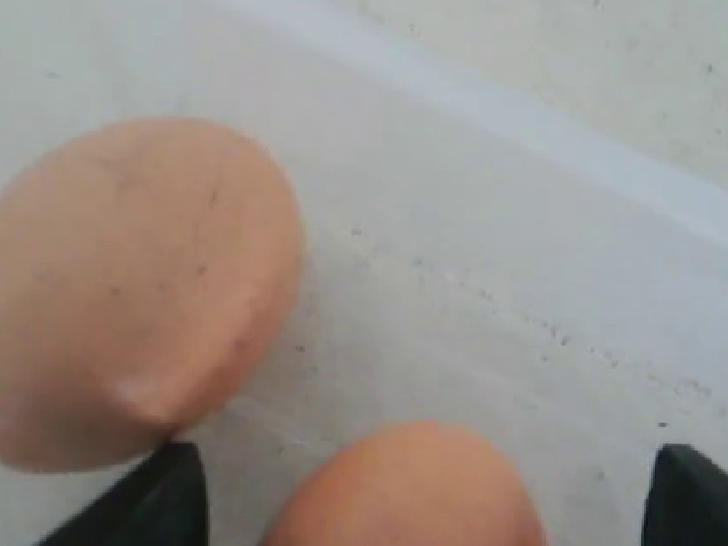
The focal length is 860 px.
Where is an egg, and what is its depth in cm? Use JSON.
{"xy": [119, 284], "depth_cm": 11.2}
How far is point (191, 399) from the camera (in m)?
0.115
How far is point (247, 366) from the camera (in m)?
0.121
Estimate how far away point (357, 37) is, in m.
0.172
